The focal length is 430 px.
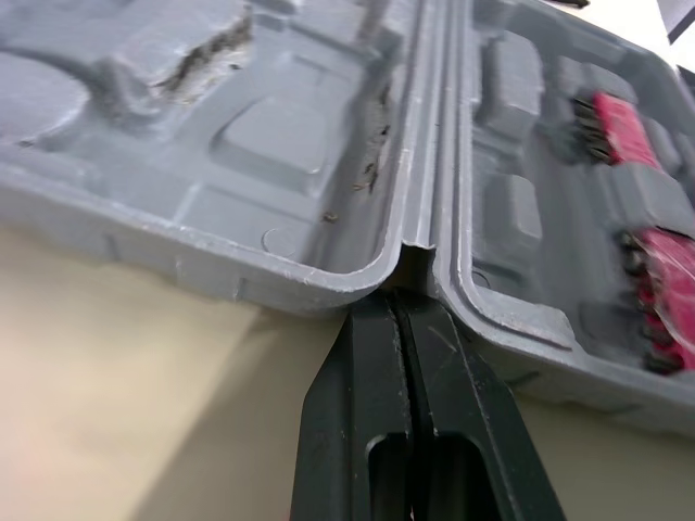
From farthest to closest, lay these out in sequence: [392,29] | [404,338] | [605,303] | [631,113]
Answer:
[631,113] > [392,29] > [605,303] > [404,338]

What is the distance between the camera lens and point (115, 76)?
9.3 centimetres

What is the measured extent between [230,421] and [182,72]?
0.081 meters

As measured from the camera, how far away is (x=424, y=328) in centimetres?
7.0

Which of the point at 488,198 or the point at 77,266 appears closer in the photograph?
the point at 77,266

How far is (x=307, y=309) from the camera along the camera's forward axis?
0.083 meters

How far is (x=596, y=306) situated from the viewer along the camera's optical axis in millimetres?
113

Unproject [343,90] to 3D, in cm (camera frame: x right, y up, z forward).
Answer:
(-0.2, 5.6, 14.1)

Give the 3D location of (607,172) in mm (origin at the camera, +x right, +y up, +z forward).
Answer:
(83, 29, 138)

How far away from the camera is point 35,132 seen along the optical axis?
78 mm

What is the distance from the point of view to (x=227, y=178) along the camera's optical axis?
105 mm

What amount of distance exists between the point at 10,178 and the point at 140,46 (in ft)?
0.166

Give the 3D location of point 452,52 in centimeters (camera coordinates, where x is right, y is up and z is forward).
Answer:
(3.2, 6.6, 13.4)

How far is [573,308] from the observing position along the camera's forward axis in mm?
114

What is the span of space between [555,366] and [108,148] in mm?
103

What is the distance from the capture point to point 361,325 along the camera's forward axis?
7.0 centimetres

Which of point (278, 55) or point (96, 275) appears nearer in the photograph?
point (96, 275)

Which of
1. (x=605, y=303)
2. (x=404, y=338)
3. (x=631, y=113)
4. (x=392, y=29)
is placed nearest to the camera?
(x=404, y=338)

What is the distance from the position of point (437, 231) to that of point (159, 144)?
2.71 inches

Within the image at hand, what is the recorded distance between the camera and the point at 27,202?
0.068 meters

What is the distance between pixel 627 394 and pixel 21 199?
11.2 centimetres
